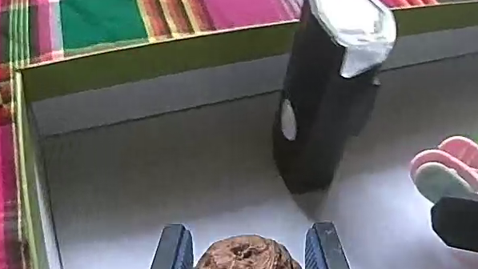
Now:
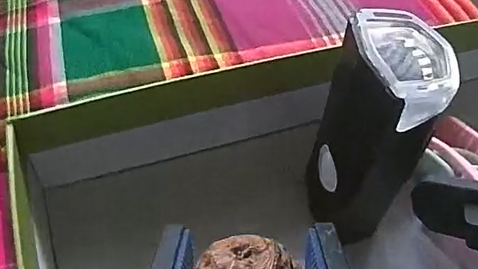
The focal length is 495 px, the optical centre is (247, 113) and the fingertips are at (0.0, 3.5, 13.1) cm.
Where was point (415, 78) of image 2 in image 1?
[356, 31]
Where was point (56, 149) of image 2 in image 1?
[56, 98]
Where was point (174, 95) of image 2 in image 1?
[159, 55]
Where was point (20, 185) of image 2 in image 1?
[25, 126]
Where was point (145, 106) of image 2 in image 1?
[134, 63]
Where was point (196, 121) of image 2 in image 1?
[178, 81]
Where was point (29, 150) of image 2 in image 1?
[32, 98]
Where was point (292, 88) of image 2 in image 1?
[262, 55]
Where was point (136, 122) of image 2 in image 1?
[127, 77]
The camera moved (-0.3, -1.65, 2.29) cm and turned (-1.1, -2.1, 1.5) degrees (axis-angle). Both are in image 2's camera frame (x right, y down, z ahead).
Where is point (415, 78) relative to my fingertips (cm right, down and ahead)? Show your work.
Match in image 1: (356, 31)
Lens distortion: small
Without the rotation = (356, 31) rotated by (1.1, 2.1, -1.5) degrees = (373, 17)
Shift in y = 17 − 78 = -61 px
Pixels from centre = 17 − 113 = -96 px
Depth = (focal length × move down − pixels from centre × move ahead) ÷ shift = (495 × (-1.65) − (-96) × 2.29) ÷ (-61) = (-816.75 − (-219.84)) ÷ (-61) = -596.91 ÷ (-61) = 9.8 cm
Right of the camera ≈ 3.5 cm
Down from the camera ≈ -0.7 cm
Offset = (right, down, depth) − fingertips = (3.5, -0.7, 9.8) − (0.0, 3.5, 13.1) = (3.5, -4.2, -3.3) cm
Between the fingers? no
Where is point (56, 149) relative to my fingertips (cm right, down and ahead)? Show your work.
Match in image 1: (56, 98)
Lens distortion: noticeable, but triangulation still works here
Without the rotation = (56, 98) rotated by (1.1, 2.1, -1.5) degrees = (76, 93)
Shift in y = 93 − 149 = -56 px
Pixels from centre = 93 − 113 = -20 px
Depth = (focal length × move down − pixels from centre × move ahead) ÷ shift = (495 × (-1.65) − (-20) × 2.29) ÷ (-56) = (-816.75 − (-45.8)) ÷ (-56) = -770.95 ÷ (-56) = 13.8 cm
Right of the camera ≈ -5.6 cm
Down from the camera ≈ 1.1 cm
Offset = (right, down, depth) − fingertips = (-5.6, 1.1, 13.8) − (0.0, 3.5, 13.1) = (-5.6, -2.4, 0.7) cm
Between the fingers? no
